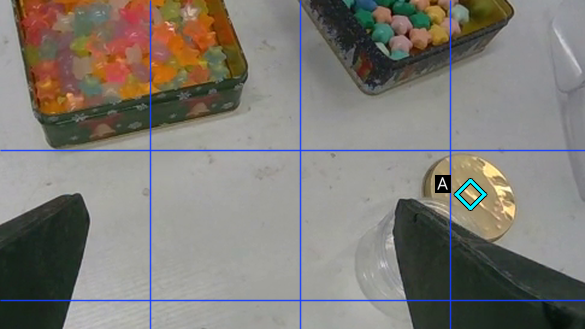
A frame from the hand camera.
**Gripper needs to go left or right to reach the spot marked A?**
Right

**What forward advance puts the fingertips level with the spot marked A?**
About 18 cm

